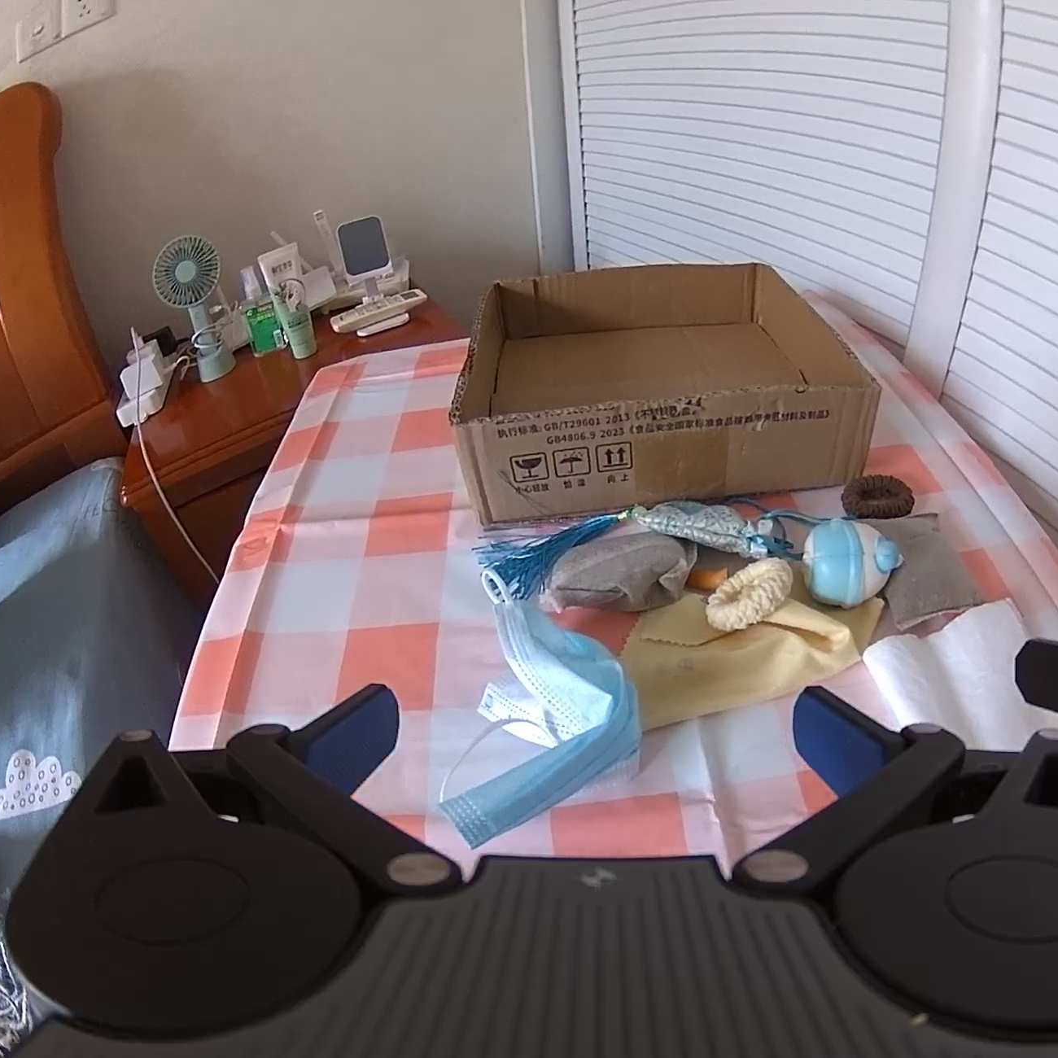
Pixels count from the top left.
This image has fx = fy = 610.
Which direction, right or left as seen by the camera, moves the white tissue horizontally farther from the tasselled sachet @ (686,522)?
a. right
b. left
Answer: a
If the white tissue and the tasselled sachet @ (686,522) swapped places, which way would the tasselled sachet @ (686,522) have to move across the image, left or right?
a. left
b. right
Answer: b
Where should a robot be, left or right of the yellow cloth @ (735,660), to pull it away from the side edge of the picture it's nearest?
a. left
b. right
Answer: a
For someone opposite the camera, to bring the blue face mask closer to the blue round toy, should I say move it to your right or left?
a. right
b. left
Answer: b
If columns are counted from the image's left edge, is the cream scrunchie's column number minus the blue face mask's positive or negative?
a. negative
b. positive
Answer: b
